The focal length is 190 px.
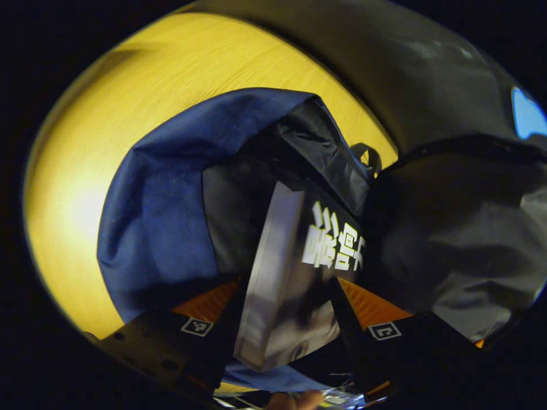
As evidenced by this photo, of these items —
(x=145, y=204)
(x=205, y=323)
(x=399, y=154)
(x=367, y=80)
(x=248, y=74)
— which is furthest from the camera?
(x=399, y=154)

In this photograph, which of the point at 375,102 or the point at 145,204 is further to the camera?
the point at 375,102

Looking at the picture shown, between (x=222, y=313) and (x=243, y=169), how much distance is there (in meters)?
0.122

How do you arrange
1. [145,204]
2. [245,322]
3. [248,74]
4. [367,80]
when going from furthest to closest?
[367,80], [248,74], [145,204], [245,322]

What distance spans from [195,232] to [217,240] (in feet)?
0.066

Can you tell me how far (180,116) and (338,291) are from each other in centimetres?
17.3

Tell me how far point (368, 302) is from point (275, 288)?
0.060 meters

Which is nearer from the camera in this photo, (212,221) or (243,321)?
(243,321)

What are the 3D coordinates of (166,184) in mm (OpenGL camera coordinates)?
(-82, 18, -122)

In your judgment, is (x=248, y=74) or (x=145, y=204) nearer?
(x=145, y=204)

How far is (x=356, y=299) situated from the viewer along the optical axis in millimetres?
93

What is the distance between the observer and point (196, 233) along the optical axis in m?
0.137

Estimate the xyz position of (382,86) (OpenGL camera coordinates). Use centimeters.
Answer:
(18.2, 24.2, -21.2)

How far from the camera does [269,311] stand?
0.275ft

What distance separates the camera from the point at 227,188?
14.6 cm

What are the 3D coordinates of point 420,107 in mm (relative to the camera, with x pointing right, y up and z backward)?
(259, 209, -203)

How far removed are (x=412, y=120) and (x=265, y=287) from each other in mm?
406

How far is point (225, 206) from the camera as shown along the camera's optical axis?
14.6 centimetres

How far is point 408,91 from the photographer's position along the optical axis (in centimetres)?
18.7

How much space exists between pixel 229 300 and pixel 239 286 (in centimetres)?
2.3

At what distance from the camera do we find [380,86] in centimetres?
21.4

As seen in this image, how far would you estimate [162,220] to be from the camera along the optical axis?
0.124m

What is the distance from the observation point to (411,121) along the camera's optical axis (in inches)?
10.04
